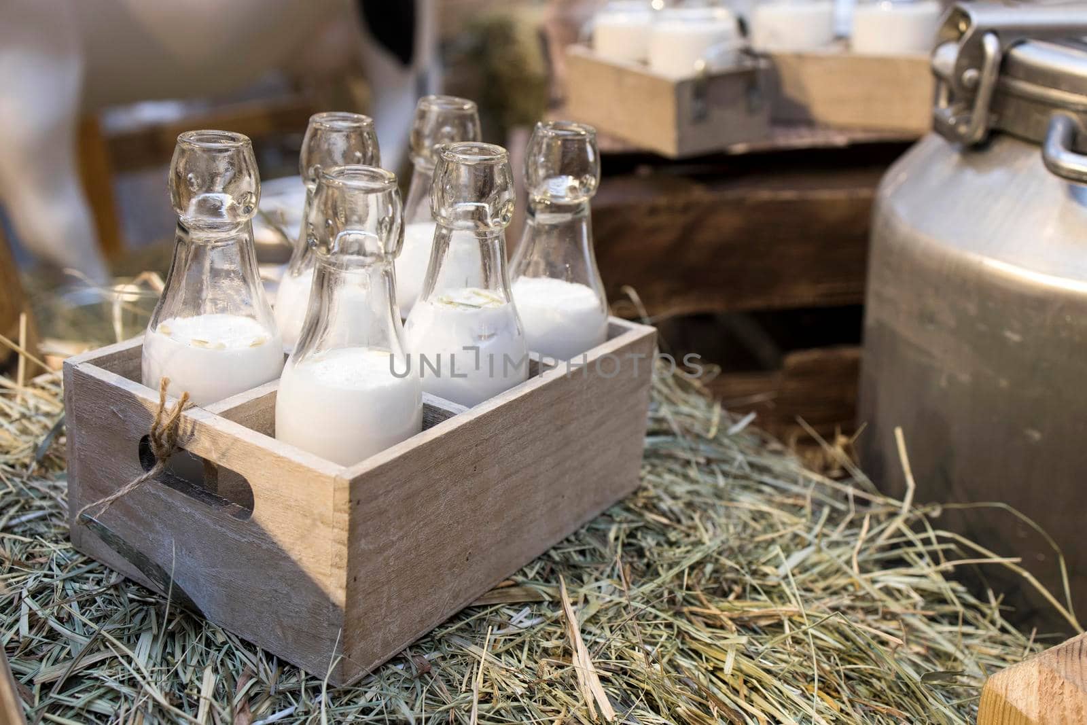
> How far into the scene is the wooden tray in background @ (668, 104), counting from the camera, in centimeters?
Roughly 140.2 centimeters from the viewpoint.
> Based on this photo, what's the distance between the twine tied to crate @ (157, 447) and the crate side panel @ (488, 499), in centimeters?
They're about 18.5 centimeters apart.
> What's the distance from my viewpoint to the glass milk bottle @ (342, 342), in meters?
That's 0.867 meters.
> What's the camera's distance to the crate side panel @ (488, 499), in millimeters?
Roughly 921 millimeters.
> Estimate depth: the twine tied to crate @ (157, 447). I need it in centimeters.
The twine tied to crate @ (157, 447) sits about 87.2 centimeters away.
